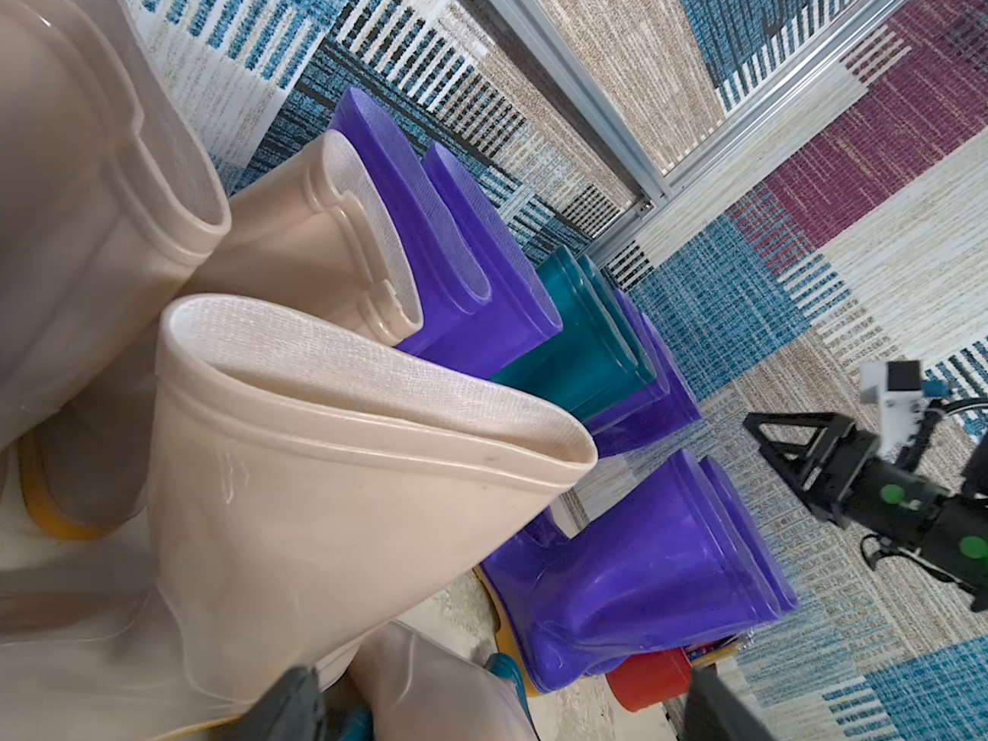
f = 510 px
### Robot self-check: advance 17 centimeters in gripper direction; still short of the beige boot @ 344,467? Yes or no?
no

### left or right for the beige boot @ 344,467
left

